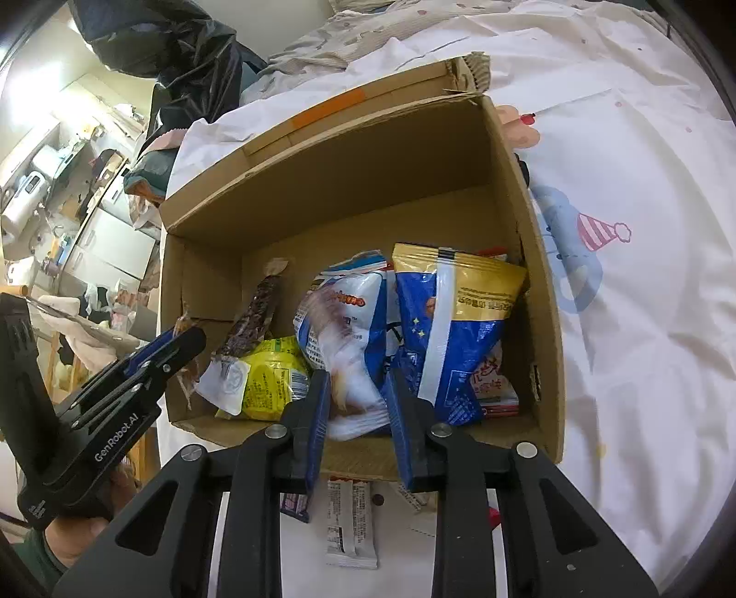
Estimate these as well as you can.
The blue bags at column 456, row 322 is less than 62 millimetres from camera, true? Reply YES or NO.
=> NO.
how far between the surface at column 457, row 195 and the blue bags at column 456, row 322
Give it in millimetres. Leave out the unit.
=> 125
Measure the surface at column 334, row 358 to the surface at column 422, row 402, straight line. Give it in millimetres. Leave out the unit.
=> 74
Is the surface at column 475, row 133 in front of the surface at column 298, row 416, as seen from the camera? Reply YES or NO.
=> NO.
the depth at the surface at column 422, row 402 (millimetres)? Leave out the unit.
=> 92
